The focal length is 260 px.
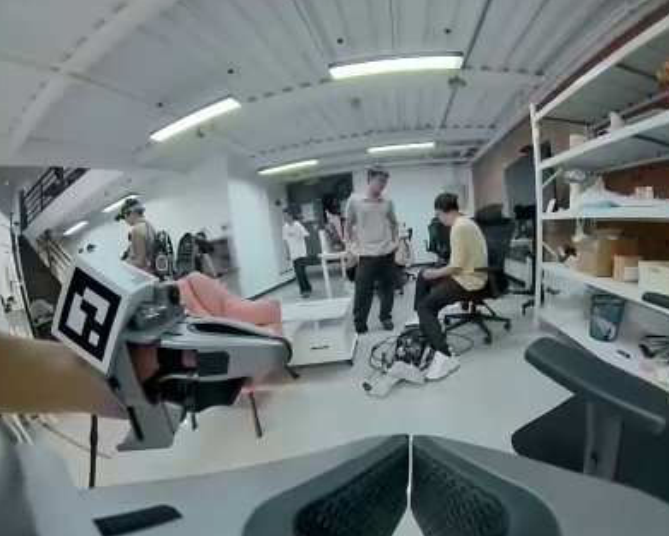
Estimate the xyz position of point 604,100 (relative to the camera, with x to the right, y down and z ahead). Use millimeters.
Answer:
(1719, -1314, 1039)

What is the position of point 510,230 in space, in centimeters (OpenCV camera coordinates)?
(145.6, -37.4, 185.9)

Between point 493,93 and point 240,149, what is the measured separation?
452.9cm

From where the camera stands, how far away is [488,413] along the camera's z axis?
1014 mm

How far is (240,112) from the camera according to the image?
140.02 inches

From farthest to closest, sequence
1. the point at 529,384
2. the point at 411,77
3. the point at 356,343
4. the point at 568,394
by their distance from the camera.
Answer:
1. the point at 411,77
2. the point at 356,343
3. the point at 529,384
4. the point at 568,394

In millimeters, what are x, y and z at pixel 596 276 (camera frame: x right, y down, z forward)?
(1557, -14, 1053)

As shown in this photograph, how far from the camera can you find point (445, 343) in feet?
5.162

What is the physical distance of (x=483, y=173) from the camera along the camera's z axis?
5031 mm

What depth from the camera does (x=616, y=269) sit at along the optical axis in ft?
2.960

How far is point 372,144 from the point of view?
5.029 metres

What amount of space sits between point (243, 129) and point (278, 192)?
8.596ft

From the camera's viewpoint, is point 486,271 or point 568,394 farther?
point 486,271

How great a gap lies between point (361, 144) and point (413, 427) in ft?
16.951

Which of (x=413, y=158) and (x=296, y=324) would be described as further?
(x=413, y=158)

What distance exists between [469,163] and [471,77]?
2.981 meters

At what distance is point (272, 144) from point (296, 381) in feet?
15.538

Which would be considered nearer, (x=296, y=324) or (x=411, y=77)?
(x=296, y=324)

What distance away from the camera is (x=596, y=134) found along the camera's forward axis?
1448 mm

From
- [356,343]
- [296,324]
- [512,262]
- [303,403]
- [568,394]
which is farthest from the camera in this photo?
[512,262]

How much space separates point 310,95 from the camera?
3336mm

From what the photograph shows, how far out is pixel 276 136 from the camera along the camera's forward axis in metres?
4.745

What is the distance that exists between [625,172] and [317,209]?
5.997 meters
